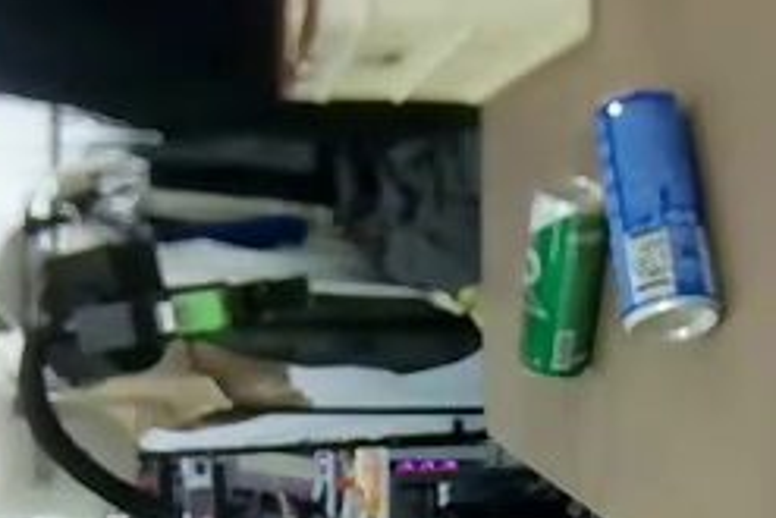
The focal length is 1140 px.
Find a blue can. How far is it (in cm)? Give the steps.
Location: (664, 274)
Edges: (608, 226), (700, 208)
Size in the image = √((700 − 608)² + (226 − 208)²) = 94 px
Real size ≈ 5.1 cm
Depth = focal length × real size ÷ size in the image = 1140 × 5.1 ÷ 94 = 61.9 cm
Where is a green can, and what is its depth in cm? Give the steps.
Location: (567, 215)
Edges: (558, 376), (570, 181)
Size in the image = √((570 − 558)² + (376 − 181)²) = 195 px
Real size ≈ 14.0 cm
Depth = focal length × real size ÷ size in the image = 1140 × 14.0 ÷ 195 = 81.8 cm
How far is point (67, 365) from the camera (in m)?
0.745
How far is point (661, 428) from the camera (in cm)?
67.9
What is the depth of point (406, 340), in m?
2.055
